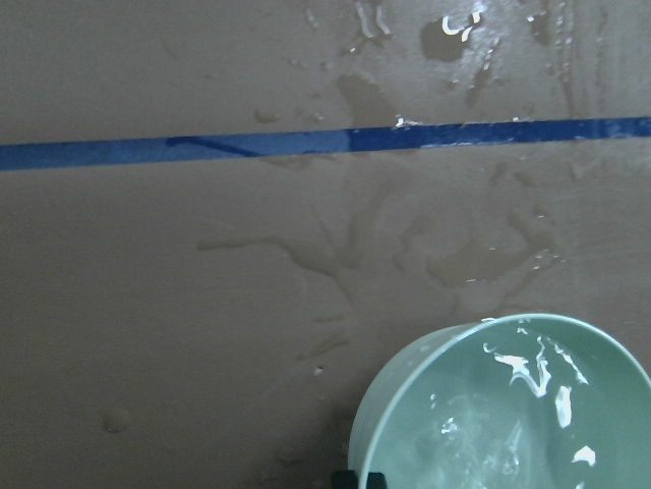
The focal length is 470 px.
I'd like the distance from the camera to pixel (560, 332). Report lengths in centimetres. 19.3cm
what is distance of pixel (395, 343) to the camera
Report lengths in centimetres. 20.5cm
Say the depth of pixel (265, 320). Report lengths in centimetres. 19.4cm
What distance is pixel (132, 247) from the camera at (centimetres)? 18.4cm
